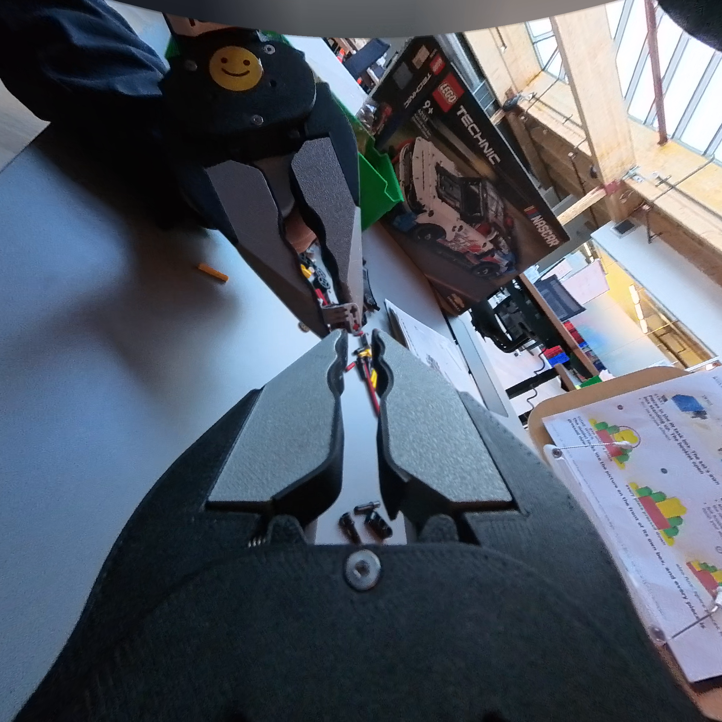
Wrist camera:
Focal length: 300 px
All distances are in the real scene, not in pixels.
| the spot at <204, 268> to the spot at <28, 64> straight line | 0.15 meters. |
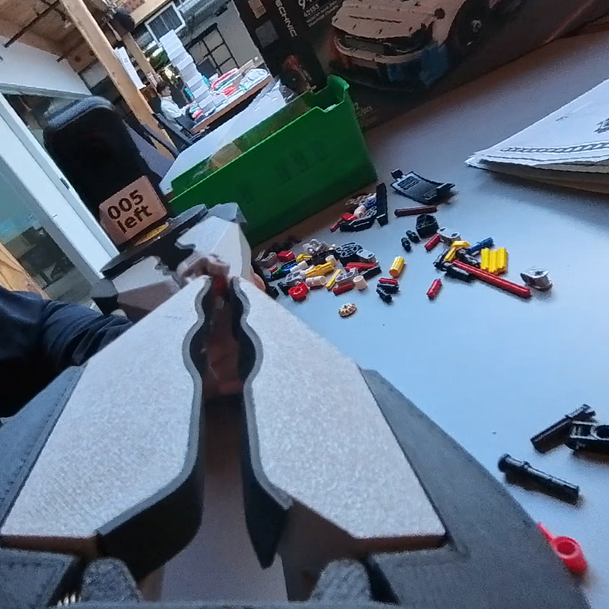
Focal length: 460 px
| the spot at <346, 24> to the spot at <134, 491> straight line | 0.73 meters. |
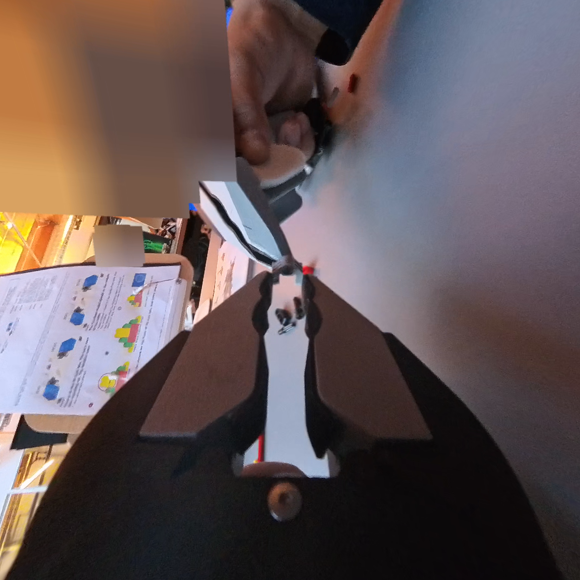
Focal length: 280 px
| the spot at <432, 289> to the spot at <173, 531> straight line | 0.13 meters. |
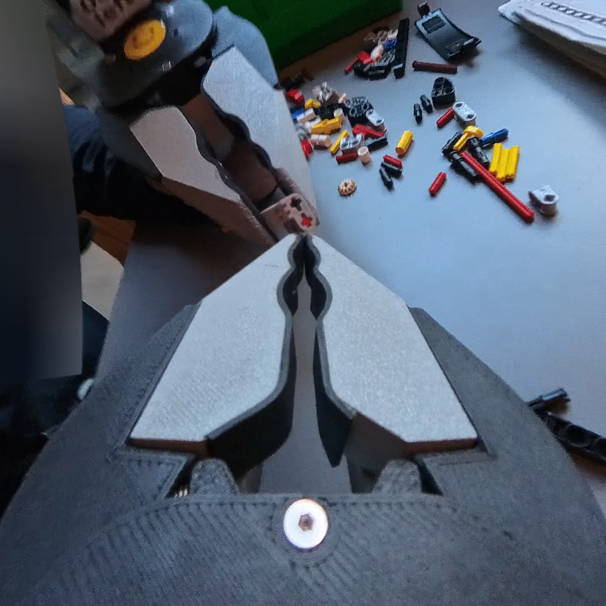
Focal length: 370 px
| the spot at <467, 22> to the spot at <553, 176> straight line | 0.20 meters. |
